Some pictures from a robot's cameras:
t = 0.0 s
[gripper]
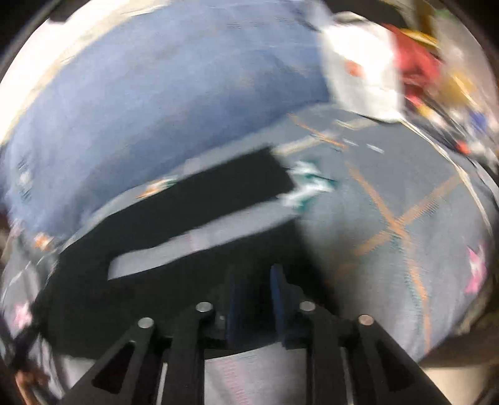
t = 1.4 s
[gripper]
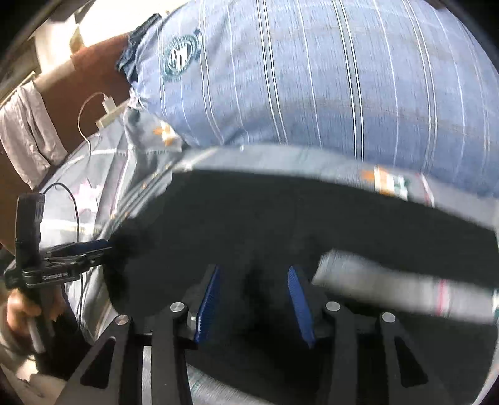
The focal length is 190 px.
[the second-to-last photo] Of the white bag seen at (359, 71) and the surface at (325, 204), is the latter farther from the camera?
no
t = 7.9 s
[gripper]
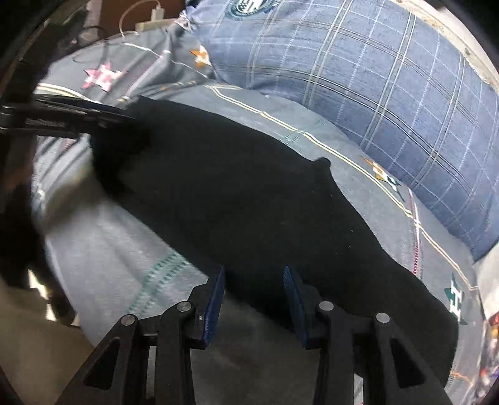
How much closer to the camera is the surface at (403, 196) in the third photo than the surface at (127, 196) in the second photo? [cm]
10.7 centimeters
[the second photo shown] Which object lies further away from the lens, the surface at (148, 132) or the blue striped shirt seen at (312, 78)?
the surface at (148, 132)
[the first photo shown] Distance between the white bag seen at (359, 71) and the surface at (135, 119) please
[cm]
48.8 centimeters
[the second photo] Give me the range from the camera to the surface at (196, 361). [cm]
14.7 centimeters
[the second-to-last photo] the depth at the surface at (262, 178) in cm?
30.0 centimeters
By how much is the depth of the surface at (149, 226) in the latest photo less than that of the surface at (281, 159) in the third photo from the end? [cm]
13.8 centimeters
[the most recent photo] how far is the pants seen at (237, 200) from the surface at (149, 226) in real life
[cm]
7.6 centimeters
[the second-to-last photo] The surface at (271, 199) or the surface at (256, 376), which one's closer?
the surface at (256, 376)
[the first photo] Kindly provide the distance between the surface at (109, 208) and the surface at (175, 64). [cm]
37.3 centimeters
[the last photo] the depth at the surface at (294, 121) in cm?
29.2 centimeters
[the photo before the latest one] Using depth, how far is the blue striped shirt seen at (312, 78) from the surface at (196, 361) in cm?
44.6 centimeters
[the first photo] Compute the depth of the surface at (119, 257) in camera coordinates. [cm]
25.6 centimeters
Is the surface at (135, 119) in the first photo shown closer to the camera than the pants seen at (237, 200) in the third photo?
no
